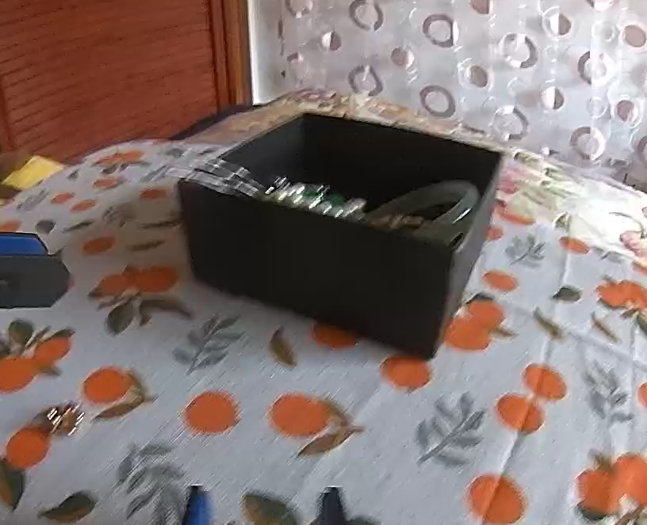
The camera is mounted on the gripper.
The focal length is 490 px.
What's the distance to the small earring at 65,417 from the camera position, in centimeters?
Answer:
16.8 cm.
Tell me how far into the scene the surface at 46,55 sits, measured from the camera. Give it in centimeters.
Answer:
80.5 cm.
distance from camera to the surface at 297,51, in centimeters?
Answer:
219.3 cm.
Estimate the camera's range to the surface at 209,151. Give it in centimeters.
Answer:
40.9 cm.
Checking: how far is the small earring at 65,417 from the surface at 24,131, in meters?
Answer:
0.859 m.
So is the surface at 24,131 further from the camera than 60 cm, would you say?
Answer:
Yes.
